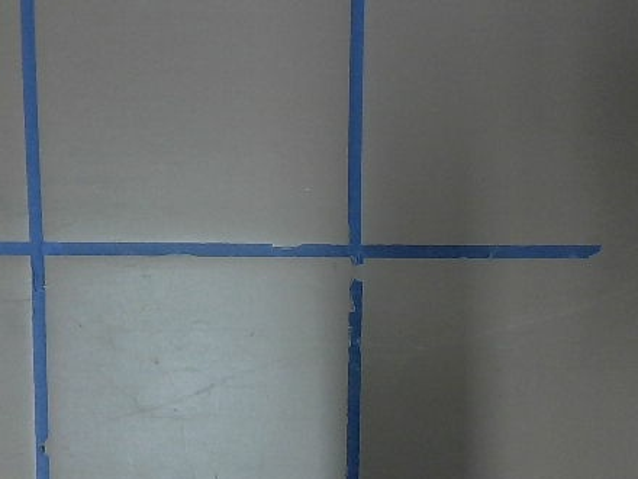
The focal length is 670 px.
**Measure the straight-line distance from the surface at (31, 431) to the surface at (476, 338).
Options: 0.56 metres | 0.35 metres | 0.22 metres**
0.35 metres

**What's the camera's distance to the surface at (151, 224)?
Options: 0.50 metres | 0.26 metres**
0.50 metres

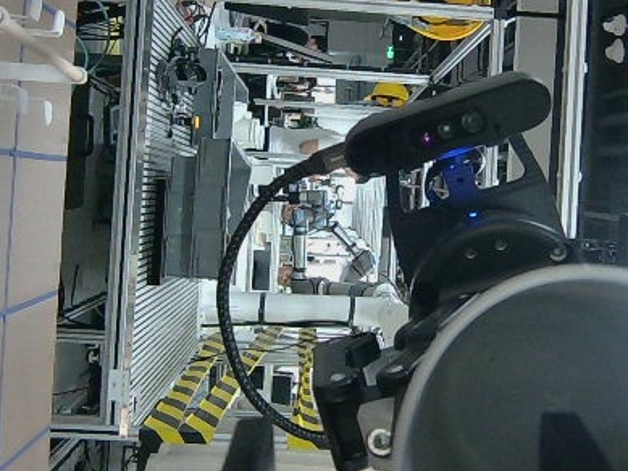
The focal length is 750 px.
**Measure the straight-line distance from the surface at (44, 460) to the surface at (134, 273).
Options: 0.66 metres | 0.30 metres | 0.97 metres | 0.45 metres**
0.66 metres

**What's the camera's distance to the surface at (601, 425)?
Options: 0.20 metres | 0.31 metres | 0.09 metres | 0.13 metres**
0.20 metres

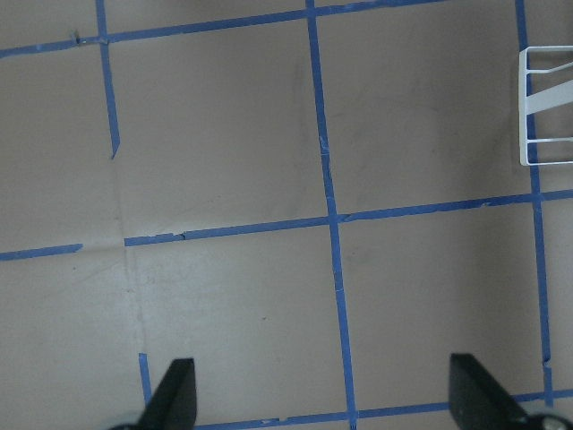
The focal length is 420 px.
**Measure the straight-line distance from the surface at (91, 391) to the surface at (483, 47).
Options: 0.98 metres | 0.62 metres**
0.62 metres

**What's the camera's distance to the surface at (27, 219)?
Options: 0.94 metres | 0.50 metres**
0.50 metres

